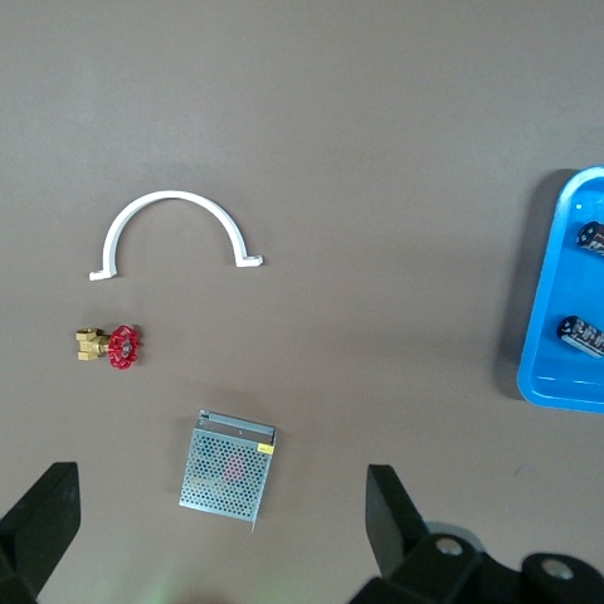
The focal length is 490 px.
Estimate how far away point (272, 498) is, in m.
0.633
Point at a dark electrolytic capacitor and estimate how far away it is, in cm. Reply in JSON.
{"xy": [574, 332], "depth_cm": 52.6}
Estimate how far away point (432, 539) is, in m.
0.109
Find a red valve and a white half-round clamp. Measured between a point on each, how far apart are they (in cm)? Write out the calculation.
Red valve: pixel (125, 342), depth ≈ 56.9 cm
White half-round clamp: pixel (111, 244), depth ≈ 55.4 cm
Gap across the image ≈ 11.3 cm
Depth gap = 56.9 - 55.4 = 1.5 cm
Straight-line distance = √(gap across the image² + depth gap²) = √(11.3² + 1.5²) = 11.4 cm
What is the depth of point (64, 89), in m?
0.542
